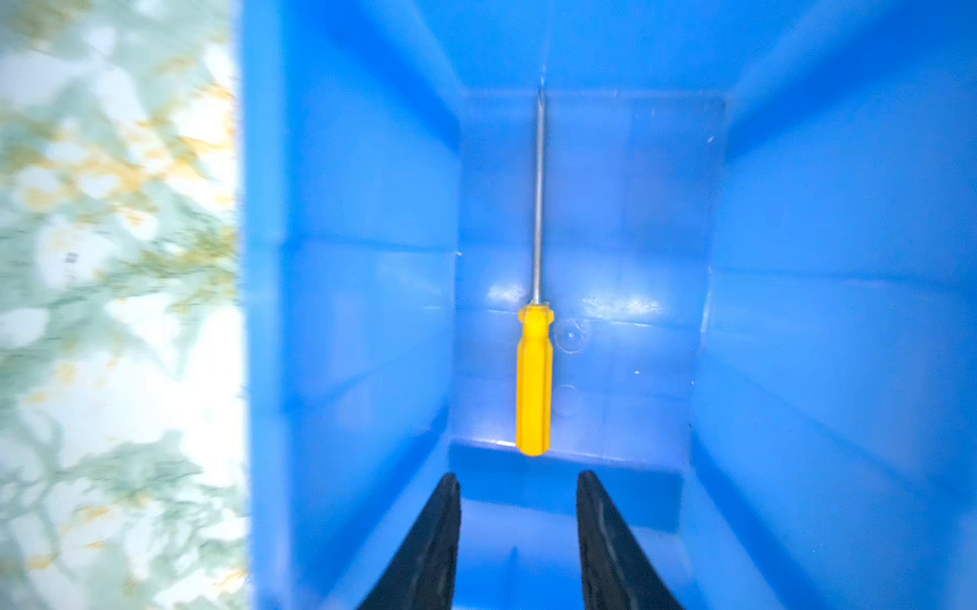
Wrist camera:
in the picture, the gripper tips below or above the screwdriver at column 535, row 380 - below
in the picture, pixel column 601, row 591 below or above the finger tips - below
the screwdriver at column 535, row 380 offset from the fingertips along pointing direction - 2.6 in
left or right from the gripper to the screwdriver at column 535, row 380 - right
